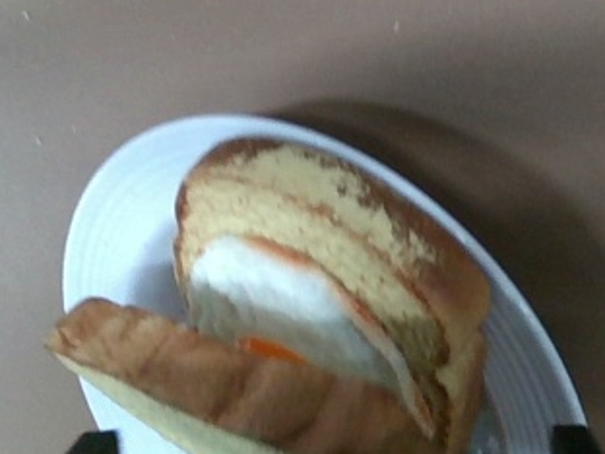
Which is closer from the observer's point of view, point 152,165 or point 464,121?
point 464,121

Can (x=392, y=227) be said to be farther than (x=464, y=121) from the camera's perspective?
No

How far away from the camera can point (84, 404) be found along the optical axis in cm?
41.2

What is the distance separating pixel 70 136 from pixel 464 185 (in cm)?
18.4

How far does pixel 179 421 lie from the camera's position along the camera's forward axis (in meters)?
0.191

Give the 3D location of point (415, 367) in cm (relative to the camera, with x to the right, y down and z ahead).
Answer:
(3.1, 3.7, 20.2)

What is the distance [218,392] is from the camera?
183mm

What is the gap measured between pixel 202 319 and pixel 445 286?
0.294ft

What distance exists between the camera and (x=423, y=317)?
7.53 inches

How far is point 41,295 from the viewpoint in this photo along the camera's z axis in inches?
15.61

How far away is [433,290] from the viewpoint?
187mm

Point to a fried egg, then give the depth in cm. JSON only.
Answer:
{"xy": [299, 303], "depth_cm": 21.4}

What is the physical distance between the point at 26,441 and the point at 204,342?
319 mm

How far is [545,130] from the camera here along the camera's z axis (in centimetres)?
21.0

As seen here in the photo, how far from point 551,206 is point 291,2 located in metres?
0.106

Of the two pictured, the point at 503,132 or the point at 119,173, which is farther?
the point at 119,173

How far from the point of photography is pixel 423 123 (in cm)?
23.2

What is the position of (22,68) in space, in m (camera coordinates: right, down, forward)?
(-0.121, -0.069, 0.337)
